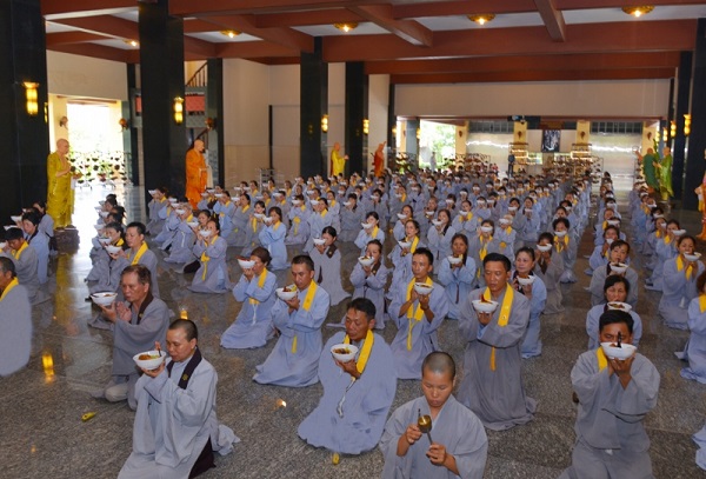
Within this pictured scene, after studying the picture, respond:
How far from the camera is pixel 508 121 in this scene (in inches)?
1734

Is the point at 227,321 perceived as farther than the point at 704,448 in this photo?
Yes

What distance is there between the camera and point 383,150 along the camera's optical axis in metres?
30.5

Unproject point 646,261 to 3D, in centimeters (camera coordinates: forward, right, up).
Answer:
(1394, 614, -47)

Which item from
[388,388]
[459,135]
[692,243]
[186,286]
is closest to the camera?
[388,388]

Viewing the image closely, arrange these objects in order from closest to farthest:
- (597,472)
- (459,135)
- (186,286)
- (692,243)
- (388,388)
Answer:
(597,472), (388,388), (692,243), (186,286), (459,135)

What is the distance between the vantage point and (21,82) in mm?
14570

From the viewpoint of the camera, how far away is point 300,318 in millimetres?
6691

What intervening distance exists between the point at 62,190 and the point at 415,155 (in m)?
25.6

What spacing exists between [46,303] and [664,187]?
20234mm

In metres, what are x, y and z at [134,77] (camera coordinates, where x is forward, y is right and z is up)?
(28.72, -9.40, 7.00)

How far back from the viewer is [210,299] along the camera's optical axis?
34.2ft

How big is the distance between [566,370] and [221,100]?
72.9ft

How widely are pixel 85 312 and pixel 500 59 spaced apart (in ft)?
75.6

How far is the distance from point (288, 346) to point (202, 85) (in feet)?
79.5

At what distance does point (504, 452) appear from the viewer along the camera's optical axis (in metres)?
5.51

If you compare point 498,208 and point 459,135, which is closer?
point 498,208

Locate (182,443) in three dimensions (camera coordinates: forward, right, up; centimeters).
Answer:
(464, -118, -142)

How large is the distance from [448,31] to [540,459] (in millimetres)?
18847

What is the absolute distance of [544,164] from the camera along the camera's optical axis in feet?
131

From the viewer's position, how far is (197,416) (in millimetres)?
4496

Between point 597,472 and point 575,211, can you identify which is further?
point 575,211

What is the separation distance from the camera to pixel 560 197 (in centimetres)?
2089
